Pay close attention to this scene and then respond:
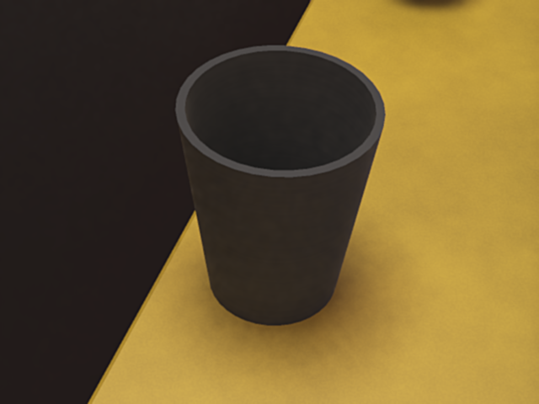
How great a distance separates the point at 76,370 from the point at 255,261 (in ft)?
3.148

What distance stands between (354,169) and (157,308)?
102mm

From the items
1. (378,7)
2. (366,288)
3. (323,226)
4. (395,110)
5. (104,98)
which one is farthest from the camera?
(104,98)

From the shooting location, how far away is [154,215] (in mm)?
1439

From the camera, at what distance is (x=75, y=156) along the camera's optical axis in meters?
1.140

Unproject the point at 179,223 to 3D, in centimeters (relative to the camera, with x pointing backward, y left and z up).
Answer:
(-155.8, 12.5, -3.0)

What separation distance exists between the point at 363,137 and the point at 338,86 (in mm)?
21

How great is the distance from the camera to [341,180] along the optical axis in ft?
1.162

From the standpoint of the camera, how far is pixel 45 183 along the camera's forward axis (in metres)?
1.084

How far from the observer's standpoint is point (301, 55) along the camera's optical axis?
0.392m

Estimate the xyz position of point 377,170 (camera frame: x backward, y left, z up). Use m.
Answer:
(-0.472, -0.046, 0.013)

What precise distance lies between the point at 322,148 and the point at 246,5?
48.74 inches

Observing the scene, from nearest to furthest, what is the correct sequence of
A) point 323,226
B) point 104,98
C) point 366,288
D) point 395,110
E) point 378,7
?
point 323,226 → point 366,288 → point 395,110 → point 378,7 → point 104,98

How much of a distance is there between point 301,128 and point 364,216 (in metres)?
0.060

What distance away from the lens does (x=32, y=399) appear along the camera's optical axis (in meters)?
1.187

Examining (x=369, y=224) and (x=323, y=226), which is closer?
(x=323, y=226)

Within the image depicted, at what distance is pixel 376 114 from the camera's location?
0.368m

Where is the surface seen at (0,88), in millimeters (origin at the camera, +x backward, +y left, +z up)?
(-948, 228, 96)

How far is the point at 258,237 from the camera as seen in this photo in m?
0.369

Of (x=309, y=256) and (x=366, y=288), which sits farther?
(x=366, y=288)

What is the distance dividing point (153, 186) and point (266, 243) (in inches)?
41.26

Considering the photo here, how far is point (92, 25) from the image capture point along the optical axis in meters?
1.102

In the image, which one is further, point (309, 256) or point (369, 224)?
point (369, 224)
